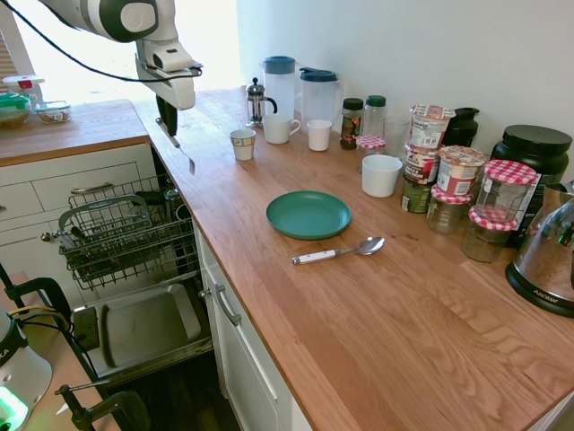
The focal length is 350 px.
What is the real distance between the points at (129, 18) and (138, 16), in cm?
1.8
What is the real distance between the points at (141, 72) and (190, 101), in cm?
16.8
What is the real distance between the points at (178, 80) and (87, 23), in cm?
16.9
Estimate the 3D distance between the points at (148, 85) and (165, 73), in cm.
12.8
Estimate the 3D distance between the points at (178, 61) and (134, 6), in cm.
11.3
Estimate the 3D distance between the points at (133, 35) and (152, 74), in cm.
14.7
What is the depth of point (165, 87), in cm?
72.9
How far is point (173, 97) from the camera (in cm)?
71.8
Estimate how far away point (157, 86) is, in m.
0.756
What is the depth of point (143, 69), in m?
0.779
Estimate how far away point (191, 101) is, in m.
0.728
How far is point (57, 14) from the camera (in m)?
0.629
